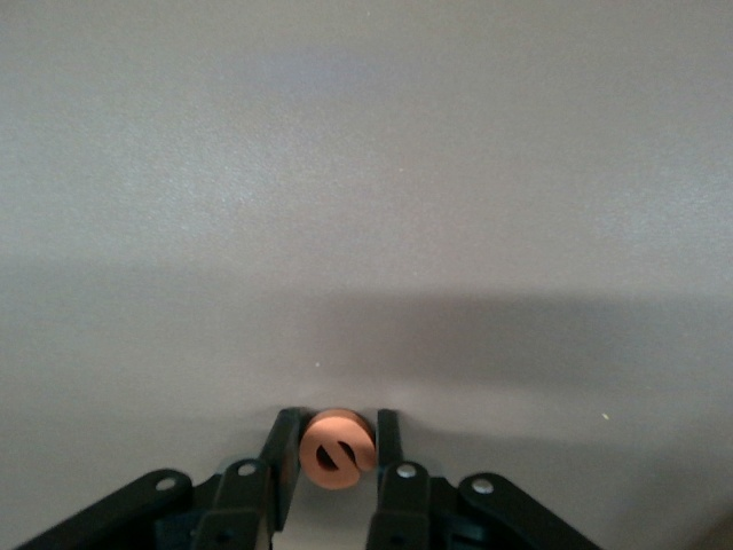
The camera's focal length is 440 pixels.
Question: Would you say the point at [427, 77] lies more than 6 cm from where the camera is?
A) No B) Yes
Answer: B

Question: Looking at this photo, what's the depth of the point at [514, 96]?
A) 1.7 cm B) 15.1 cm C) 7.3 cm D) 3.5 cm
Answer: B

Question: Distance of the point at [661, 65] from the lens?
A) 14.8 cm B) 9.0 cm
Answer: A

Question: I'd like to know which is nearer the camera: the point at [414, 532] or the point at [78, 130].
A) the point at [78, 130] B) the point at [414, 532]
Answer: B

